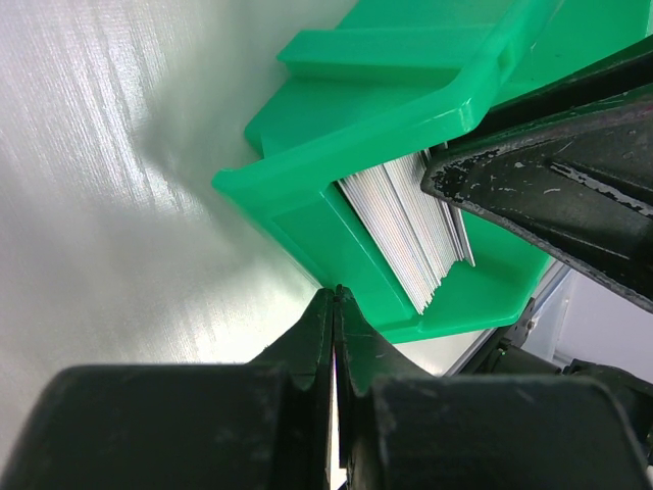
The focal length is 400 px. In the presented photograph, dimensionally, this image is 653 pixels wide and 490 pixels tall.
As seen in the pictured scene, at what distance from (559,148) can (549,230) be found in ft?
0.087

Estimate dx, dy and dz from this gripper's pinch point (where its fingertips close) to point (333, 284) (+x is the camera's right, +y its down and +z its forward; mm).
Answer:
(0, -5, -2)

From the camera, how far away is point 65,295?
0.370ft

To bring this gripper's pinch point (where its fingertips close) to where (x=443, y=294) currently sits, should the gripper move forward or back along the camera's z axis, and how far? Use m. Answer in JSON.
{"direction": "forward", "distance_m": 0.025}

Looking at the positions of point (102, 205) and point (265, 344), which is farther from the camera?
point (265, 344)

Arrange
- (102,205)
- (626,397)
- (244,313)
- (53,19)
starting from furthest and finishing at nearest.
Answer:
(626,397), (244,313), (102,205), (53,19)

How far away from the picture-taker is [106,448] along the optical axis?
0.099 ft

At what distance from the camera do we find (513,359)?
402mm

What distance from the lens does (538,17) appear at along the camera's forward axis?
96 mm

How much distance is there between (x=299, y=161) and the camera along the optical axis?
99 millimetres

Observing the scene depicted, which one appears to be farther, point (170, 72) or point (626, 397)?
point (626, 397)

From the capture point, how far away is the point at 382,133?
3.59 inches

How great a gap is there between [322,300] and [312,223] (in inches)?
0.99

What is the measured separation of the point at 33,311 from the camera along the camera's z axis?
0.108m

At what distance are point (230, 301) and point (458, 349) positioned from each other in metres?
0.276

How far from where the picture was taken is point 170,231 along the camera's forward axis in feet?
0.424

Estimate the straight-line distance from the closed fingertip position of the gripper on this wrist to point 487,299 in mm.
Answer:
68

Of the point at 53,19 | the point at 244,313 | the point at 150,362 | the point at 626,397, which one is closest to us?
the point at 53,19

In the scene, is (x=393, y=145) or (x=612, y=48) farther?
(x=612, y=48)

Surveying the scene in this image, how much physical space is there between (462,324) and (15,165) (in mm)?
160

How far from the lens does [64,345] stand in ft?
0.384

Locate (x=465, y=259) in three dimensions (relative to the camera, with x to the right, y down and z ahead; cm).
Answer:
(6.0, 0.6, 17.8)

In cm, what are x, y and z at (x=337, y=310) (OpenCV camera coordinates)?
(0.2, 1.9, 11.6)

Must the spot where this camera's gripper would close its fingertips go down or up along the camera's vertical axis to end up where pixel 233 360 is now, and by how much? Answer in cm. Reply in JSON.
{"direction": "down", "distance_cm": 3.0}

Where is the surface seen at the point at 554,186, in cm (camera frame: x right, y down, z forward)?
(6.4, -1.7, 11.4)

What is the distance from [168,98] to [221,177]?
3.1 cm

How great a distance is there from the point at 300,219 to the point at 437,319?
87mm
